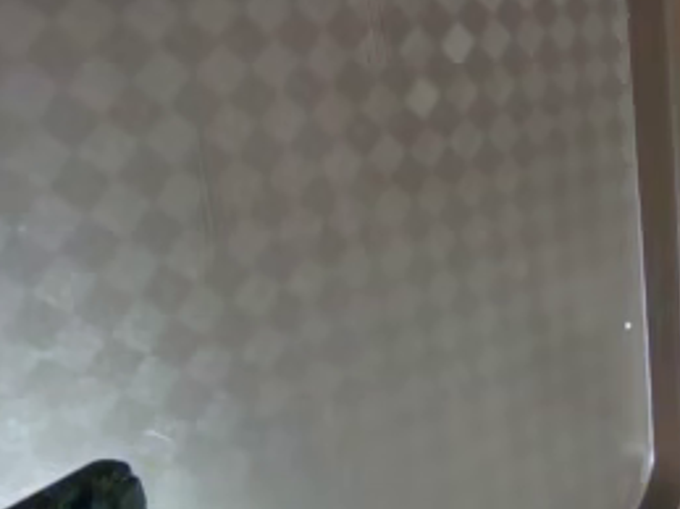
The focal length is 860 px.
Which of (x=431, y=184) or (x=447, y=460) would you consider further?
(x=447, y=460)

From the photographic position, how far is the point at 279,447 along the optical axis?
0.976 ft

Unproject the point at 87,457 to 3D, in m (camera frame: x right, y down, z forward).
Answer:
(-0.069, 0.057, 0.268)

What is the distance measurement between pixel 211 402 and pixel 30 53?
0.114 meters

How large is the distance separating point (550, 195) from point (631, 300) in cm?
7.3

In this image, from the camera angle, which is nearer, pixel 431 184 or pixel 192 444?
pixel 192 444

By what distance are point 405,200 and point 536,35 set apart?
0.087m

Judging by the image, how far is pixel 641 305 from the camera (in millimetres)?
376

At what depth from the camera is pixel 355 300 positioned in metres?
0.302

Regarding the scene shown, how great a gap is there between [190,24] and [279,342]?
4.06 inches

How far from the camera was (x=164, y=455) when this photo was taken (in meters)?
0.279

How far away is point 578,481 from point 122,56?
25.6 centimetres

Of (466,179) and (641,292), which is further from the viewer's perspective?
(641,292)

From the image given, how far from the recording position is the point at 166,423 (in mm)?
278

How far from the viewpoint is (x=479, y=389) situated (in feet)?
1.102

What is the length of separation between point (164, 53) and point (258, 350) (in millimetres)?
96

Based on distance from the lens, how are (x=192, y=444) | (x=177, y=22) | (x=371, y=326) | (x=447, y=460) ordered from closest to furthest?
(x=177, y=22)
(x=192, y=444)
(x=371, y=326)
(x=447, y=460)

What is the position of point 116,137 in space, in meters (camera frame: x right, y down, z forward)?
(-0.060, -0.033, 0.257)

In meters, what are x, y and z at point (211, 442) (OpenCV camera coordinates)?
(-0.038, 0.058, 0.285)

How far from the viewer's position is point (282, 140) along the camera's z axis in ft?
0.921

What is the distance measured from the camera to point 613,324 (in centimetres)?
36.9

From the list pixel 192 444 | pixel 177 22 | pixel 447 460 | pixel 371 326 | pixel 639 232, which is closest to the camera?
pixel 177 22

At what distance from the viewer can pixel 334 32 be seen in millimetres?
283
